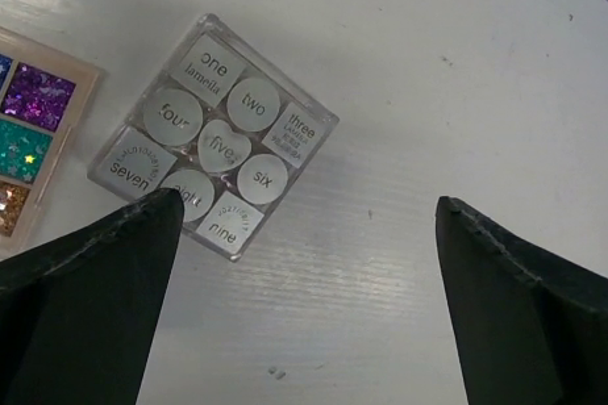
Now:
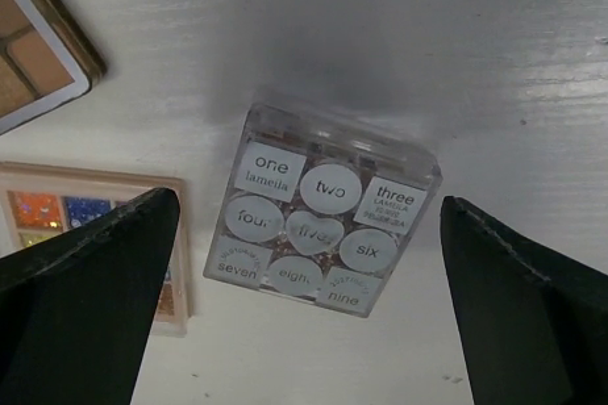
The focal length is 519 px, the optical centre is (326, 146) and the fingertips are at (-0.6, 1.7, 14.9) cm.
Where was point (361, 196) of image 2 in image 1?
[275, 119]
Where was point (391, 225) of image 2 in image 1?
[290, 155]
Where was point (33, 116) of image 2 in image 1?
out of view
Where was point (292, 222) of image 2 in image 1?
[208, 131]
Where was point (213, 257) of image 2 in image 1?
[112, 153]
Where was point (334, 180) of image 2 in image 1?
[260, 96]
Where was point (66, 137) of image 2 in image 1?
out of view
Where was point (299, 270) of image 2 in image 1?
[193, 188]
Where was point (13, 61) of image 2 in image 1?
out of view
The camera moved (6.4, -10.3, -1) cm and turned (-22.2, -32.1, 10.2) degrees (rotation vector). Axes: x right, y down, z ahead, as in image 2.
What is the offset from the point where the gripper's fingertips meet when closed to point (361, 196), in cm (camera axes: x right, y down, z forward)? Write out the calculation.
In image 1: (275, 119)
Lens distortion: small
With the camera's turn undone = (275, 119) rotated by (22.2, 32.1, -10.2) degrees = (572, -138)
Disparity in y = -138 - 196 = -334 px
Pixels from centre = -138 - 146 = -284 px
Depth = (focal length · move down - pixels from centre · move ahead) / disparity = (519 · (-10.3) - (-284) · (-1)) / (-334) = (-5345.7 - 284) / (-334) = -5629.7 / (-334) = 16.9 cm
Right of the camera = (x - centre x) · depth / focal length = (361 - 326) · 16.9 / 519 = 1.1 cm
Down from the camera = (y - centre y) · depth / focal length = (196 - 146) · 16.9 / 519 = 1.6 cm
From the fingertips = (right, down, depth) - fingertips = (1.1, 1.6, 16.9) - (-0.6, 1.7, 14.9) = (1.7, -0.1, 2.0) cm
Would the fingertips close on that exact spot? maybe
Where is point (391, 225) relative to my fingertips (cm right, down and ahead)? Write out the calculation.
In image 1: (290, 155)
Lens distortion: small
With the camera's turn undone = (290, 155) rotated by (22.2, 32.1, -10.2) degrees = (597, -97)
Disparity in y = -97 - 225 = -322 px
Pixels from centre = -97 - 146 = -243 px
Depth = (focal length · move down - pixels from centre · move ahead) / disparity = (519 · (-10.3) - (-243) · (-1)) / (-322) = (-5345.7 - 243) / (-322) = -5588.7 / (-322) = 17.4 cm
Right of the camera = (x - centre x) · depth / focal length = (391 - 326) · 17.4 / 519 = 2.2 cm
Down from the camera = (y - centre y) · depth / focal length = (225 - 146) · 17.4 / 519 = 2.6 cm
From the fingertips = (right, down, depth) - fingertips = (2.2, 2.6, 17.4) - (-0.6, 1.7, 14.9) = (2.8, 0.9, 2.5) cm
Would the fingertips close on that exact spot? no
